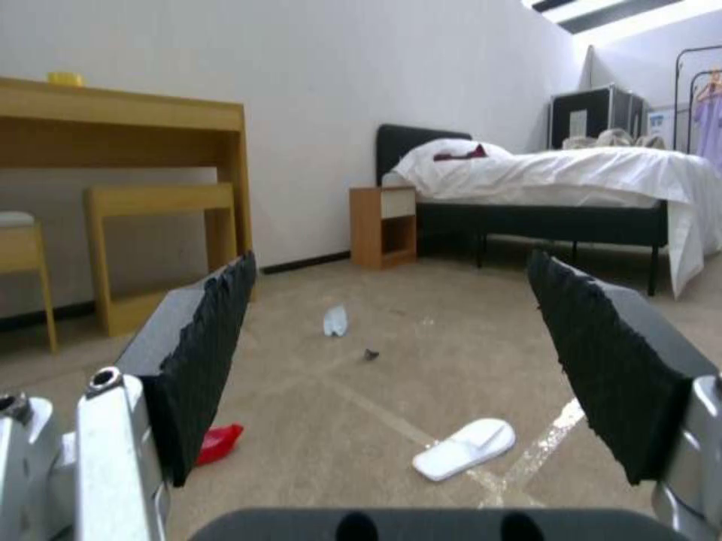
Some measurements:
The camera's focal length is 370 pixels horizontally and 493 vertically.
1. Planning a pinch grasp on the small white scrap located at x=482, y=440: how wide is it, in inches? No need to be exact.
3 inches
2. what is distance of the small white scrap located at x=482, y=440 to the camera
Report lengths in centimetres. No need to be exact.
83 centimetres
